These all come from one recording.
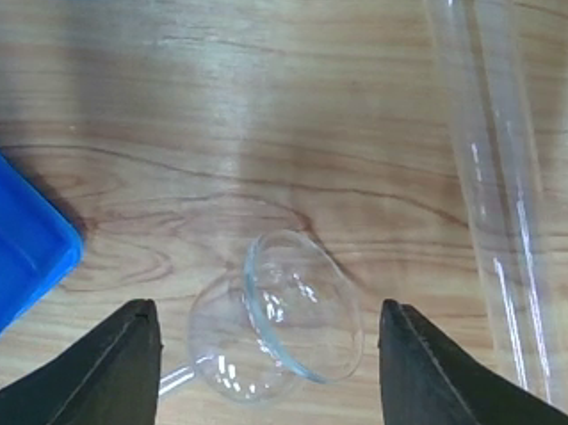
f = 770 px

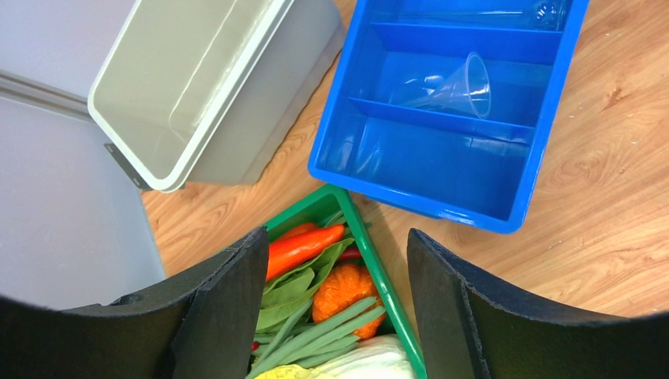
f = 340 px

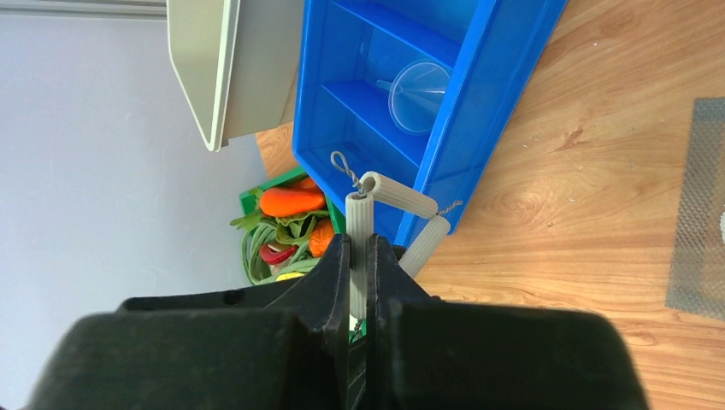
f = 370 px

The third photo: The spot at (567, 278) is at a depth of 11.3 inches.
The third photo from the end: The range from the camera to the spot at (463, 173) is 6.1 inches.
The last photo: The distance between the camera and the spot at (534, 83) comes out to 10.7 inches.
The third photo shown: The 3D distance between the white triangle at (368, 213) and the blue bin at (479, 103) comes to 6.4 inches.
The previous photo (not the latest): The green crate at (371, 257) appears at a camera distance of 12.8 inches.
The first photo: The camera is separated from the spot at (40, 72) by 6.5 inches.
